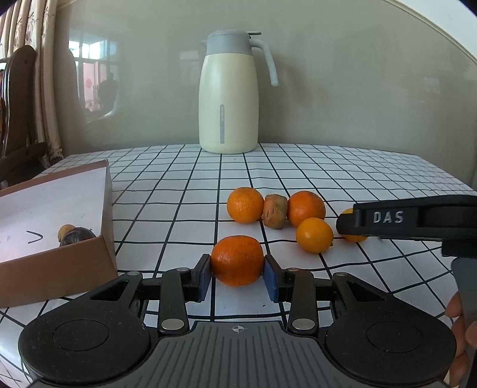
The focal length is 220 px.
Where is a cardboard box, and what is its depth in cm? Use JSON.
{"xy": [60, 263], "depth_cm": 11.8}
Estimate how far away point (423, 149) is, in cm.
59.2
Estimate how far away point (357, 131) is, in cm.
57.0
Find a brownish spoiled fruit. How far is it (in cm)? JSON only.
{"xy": [275, 210], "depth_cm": 21.1}
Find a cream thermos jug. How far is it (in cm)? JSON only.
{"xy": [228, 95], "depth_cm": 40.2}
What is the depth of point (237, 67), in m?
0.381
